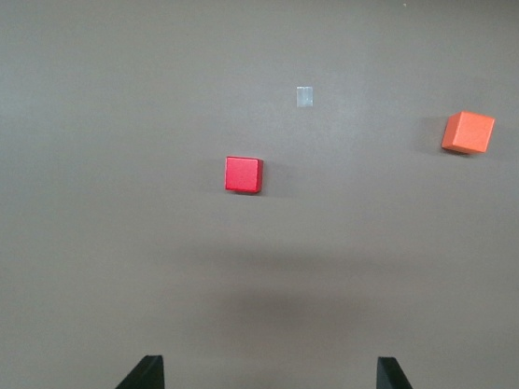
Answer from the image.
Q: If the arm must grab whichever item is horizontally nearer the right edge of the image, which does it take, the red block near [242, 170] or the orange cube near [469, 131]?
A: the orange cube
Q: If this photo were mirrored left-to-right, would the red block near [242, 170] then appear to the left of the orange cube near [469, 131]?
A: no
